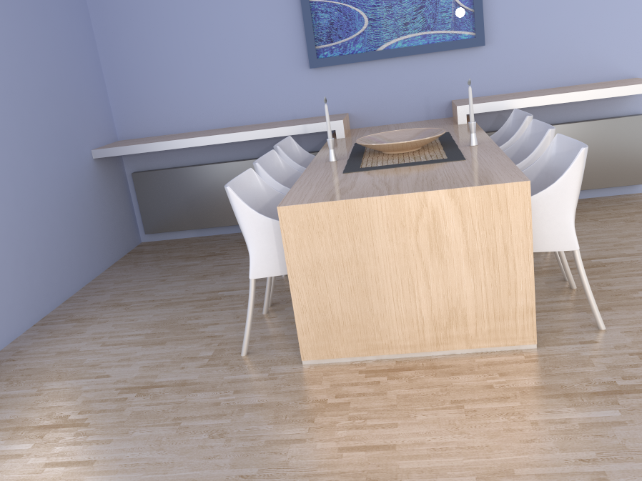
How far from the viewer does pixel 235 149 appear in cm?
493

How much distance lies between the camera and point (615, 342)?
2.58 metres

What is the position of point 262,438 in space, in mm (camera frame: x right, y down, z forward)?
(-212, 712, 2280)

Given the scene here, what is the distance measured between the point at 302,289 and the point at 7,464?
128 centimetres

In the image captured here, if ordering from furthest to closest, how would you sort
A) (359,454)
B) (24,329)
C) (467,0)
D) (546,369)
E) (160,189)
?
(160,189)
(467,0)
(24,329)
(546,369)
(359,454)

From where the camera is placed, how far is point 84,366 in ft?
10.1

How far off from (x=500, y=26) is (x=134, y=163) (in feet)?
9.69

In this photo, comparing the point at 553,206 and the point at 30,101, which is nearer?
the point at 553,206

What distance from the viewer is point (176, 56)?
4.78m

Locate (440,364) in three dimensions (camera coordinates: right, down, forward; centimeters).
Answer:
(50, 51, 261)

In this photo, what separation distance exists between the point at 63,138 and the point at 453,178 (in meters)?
2.80

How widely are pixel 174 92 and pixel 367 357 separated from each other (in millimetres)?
2989

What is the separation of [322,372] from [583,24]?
3.22 meters

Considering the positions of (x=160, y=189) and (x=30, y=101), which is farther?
(x=160, y=189)

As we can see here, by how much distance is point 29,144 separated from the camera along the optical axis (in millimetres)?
3868

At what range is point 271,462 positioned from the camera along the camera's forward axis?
213 centimetres

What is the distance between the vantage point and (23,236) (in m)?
3.72

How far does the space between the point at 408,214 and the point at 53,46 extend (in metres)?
2.96

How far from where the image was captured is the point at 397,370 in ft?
8.58

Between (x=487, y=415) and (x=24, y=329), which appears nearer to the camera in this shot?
(x=487, y=415)

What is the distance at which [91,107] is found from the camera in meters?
4.66

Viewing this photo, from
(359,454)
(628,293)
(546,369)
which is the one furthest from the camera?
(628,293)

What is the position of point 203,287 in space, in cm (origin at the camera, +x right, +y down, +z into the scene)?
(-73, 29, 395)
